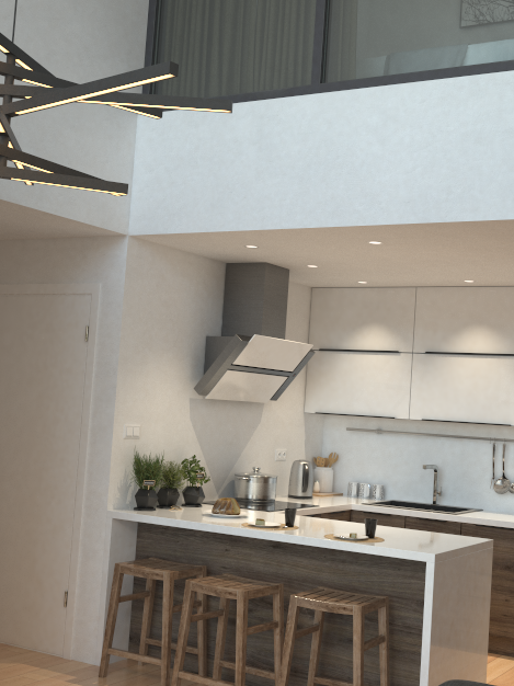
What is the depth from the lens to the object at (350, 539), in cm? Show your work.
Opposite edges: (323, 537), (383, 541)
Physical size across the line of sight ~ 30.0 cm
Size in the image = sqrt((383 - 323)**2 + (541 - 537)**2) = 60 px
Focal length ~ 970 px
Distance = focal length * physical size / size in the image = 970 * 30.0 / 60 = 485.0 cm
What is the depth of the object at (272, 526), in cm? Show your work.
Opposite edges: (241, 525), (296, 528)
Physical size across the line of sight ~ 29.4 cm
Size in the image = sqrt((296 - 241)**2 + (528 - 525)**2) = 55 px
Distance = focal length * physical size / size in the image = 970 * 29.4 / 55 = 518.5 cm
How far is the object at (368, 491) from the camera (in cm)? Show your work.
Opposite edges: (347, 489), (384, 492)
Physical size across the line of sight ~ 28.3 cm
Size in the image = sqrt((384 - 347)**2 + (492 - 489)**2) = 37 px
Distance = focal length * physical size / size in the image = 970 * 28.3 / 37 = 741.9 cm
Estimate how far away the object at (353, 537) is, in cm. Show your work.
Opposite edges: (332, 536), (367, 537)
Physical size across the line of sight ~ 17.4 cm
Size in the image = sqrt((367 - 332)**2 + (537 - 536)**2) = 35 px
Distance = focal length * physical size / size in the image = 970 * 17.4 / 35 = 482.2 cm
